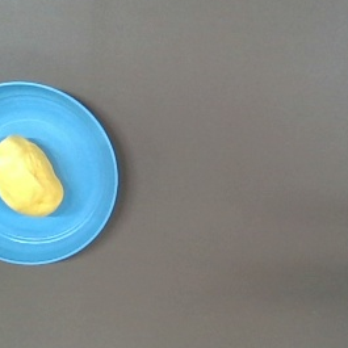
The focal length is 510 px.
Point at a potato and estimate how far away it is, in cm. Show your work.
Position in the image: (25, 176)
Edge pixels: (4, 140), (44, 215)
Size in the image = √((44 − 4)² + (215 − 140)²) = 85 px
Actual size ≈ 8.7 cm
Depth = focal length × actual size ÷ size in the image = 510 × 8.7 ÷ 85 = 52.2 cm
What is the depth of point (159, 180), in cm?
56.7
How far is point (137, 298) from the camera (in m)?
0.594
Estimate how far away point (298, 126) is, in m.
0.556
